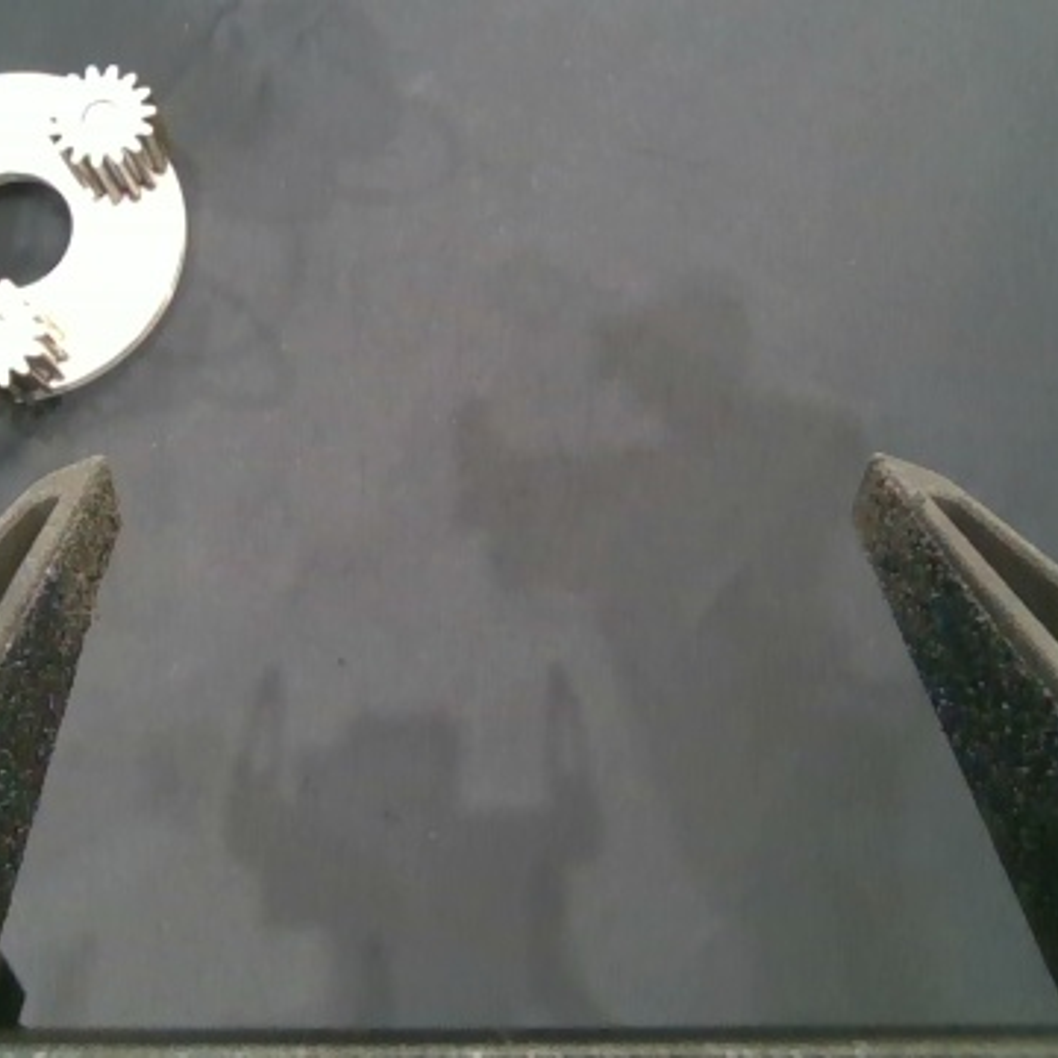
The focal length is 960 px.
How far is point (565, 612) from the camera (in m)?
0.36
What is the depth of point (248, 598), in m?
0.36
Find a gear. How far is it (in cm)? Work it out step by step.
Location: (107, 133)
Opposite edges: (91, 68), (123, 197)
Span in the image = √((123 − 91)² + (197 − 68)²) = 133 px
Real span ≈ 4.9 cm
Depth = focal length × real span / span in the image = 960 × 4.9 / 133 = 35.4 cm
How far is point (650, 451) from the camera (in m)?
0.37
